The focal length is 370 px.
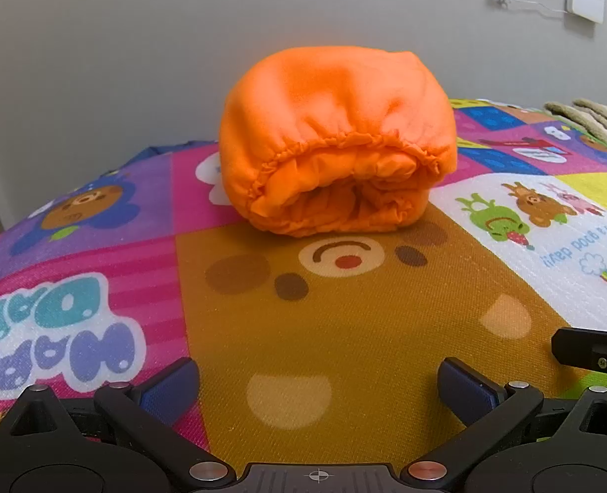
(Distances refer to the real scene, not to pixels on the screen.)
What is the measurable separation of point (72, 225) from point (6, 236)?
93mm

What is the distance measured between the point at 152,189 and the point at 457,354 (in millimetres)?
279

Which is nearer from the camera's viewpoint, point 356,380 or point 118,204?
point 356,380

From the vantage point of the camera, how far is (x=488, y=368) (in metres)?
0.146

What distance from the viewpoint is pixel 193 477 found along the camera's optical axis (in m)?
0.057

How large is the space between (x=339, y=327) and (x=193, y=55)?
0.885m

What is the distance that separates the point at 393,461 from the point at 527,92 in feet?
3.447

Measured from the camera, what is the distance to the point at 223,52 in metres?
0.824

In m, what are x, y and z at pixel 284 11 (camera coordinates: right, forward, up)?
(-0.051, 0.769, 0.567)

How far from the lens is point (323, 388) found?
14.6 cm

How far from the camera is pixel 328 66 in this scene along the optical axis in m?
0.228

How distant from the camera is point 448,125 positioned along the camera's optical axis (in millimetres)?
220

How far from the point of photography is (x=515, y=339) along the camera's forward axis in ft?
0.518

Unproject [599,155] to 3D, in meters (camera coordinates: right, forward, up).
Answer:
(0.460, 0.437, 0.154)

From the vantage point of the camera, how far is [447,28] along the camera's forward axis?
2.513 feet

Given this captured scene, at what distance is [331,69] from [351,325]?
0.531 feet

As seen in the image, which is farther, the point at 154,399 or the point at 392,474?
the point at 154,399

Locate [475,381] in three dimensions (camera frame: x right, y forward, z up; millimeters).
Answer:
(53, 102, -41)

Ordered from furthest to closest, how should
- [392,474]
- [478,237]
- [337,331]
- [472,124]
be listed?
1. [472,124]
2. [478,237]
3. [337,331]
4. [392,474]

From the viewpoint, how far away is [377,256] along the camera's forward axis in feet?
0.712

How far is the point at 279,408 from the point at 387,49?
897 millimetres

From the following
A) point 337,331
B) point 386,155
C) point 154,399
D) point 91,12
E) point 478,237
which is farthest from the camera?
point 91,12

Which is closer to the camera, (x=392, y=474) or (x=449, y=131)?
(x=392, y=474)
